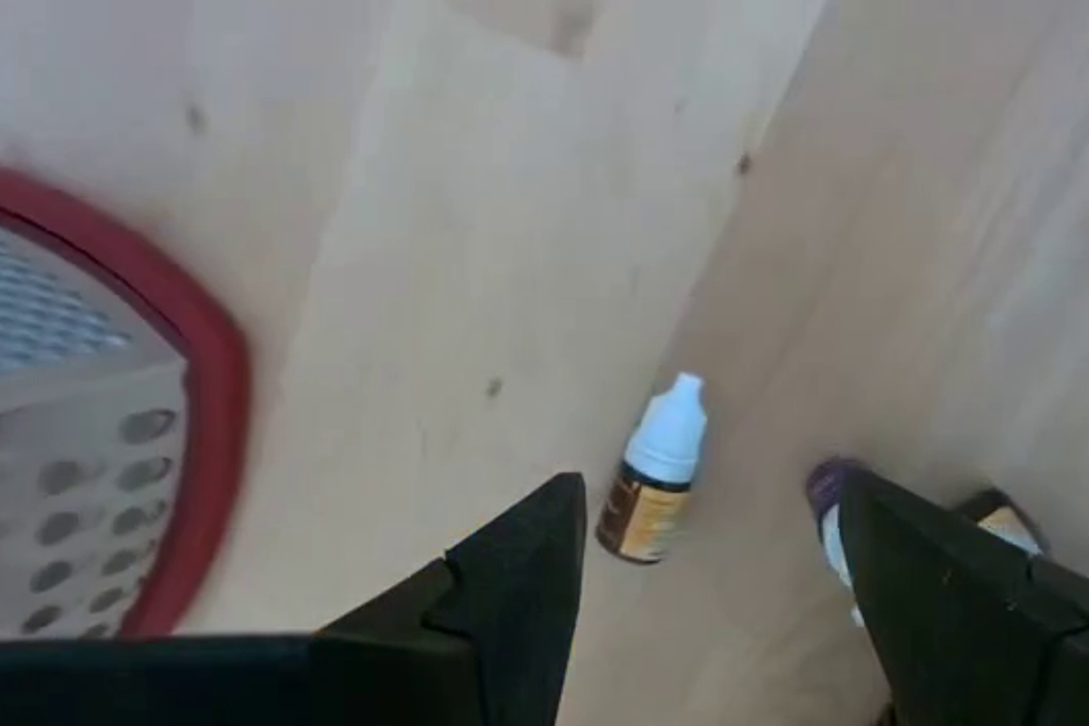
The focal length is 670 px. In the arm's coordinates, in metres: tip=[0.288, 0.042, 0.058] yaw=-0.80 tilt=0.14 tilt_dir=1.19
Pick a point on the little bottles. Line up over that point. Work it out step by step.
Little bottles: at (652, 481)
Where the gripper would land: (703, 415)
Error right in the image ≈ -0.012 m
Error up in the image ≈ -0.015 m
Image right, in the arm's axes = (cos(yaw), sin(yaw)) = (cos(-0.80), sin(-0.80)) = (0.697, -0.717)
Image up, in the arm's axes = (-sin(yaw), cos(yaw)) = (0.717, 0.697)
Move = error right · image right + error up · image up = -0.012 · (0.697, -0.717) + (-0.015) · (0.717, 0.697) = (-0.019, -0.002) m
Target = tip + move = (0.288, 0.042) + (-0.019, -0.002) = (0.269, 0.040) m
Distance to move = √((-0.019)² + (-0.002)²) = 0.019 m
Lined up before the move (within 0.02 m)? 0.019 < 0.02, so yes
